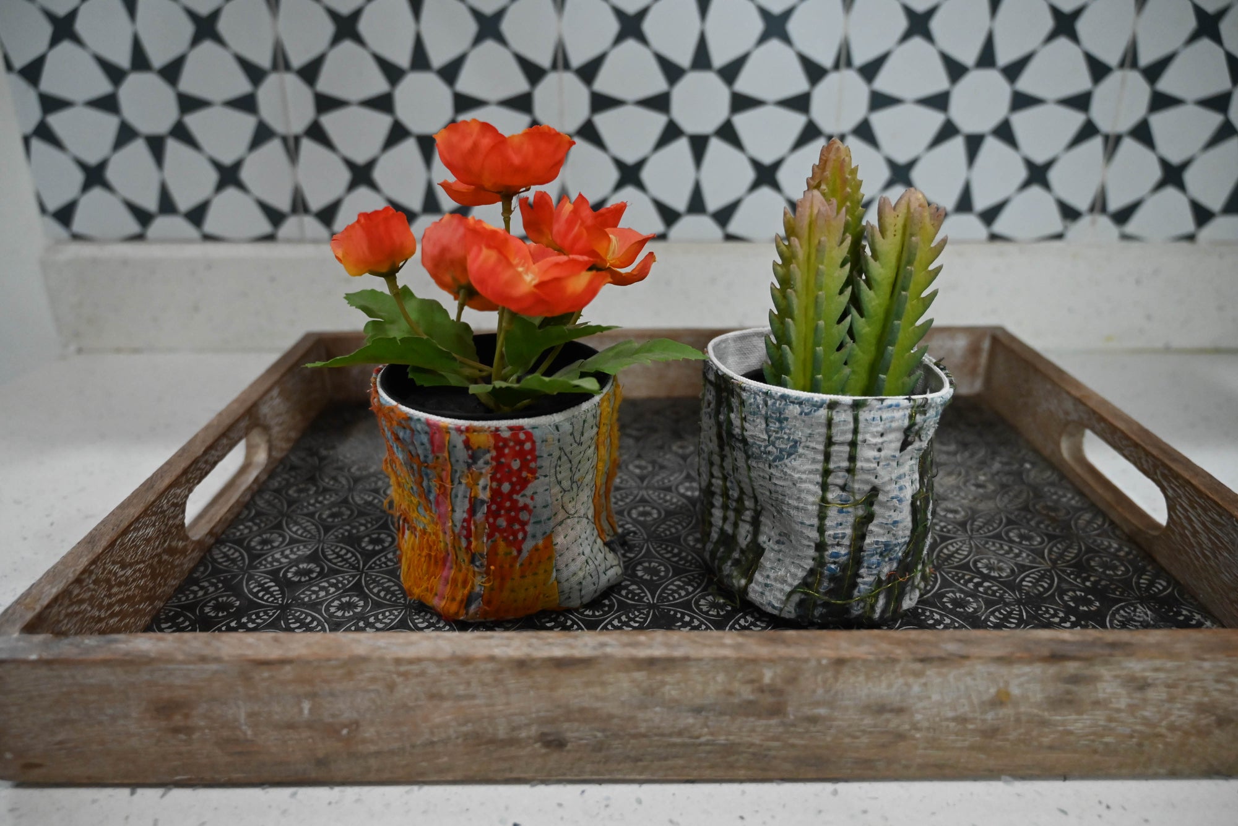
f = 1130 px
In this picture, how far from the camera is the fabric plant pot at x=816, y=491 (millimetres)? Around 468 millimetres.
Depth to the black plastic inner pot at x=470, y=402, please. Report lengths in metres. 0.49 metres from the camera.
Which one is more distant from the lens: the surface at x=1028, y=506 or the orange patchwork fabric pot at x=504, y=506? The surface at x=1028, y=506 is further away.
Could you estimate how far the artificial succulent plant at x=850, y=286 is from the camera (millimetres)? The camera is 500 millimetres from the artificial succulent plant at x=850, y=286.
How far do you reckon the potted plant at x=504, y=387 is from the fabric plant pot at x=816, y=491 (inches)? ~5 inches
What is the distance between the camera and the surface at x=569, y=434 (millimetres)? Roughly 467 millimetres.
